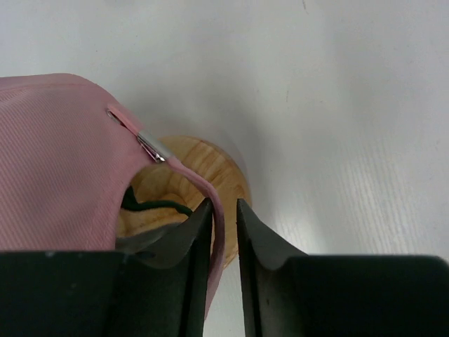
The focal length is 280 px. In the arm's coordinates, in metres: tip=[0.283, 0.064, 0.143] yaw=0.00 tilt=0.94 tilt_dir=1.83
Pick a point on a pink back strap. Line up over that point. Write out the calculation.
Pink back strap: at (219, 219)
Spot straight below the gripper: (270, 185)
Error right in the image ≈ 0.003 m
Error up in the image ≈ -0.008 m
Image right, in the arm's axes = (cos(yaw), sin(yaw)) = (cos(0.00), sin(0.00)) = (1.000, 0.000)
Image up, in the arm's axes = (-sin(yaw), cos(yaw)) = (0.000, 1.000)
Move = error right × image right + error up × image up = 0.003 × (1.000, 0.000) + (-0.008) × (0.000, 1.000) = (0.003, -0.008) m
Goal = tip + move = (0.283, 0.064) + (0.003, -0.008) = (0.286, 0.056) m
Distance to move = √(0.003² + (-0.008)²) = 0.009 m
Lined up to begin with (within 0.02 m)? 0.009 < 0.02, so yes
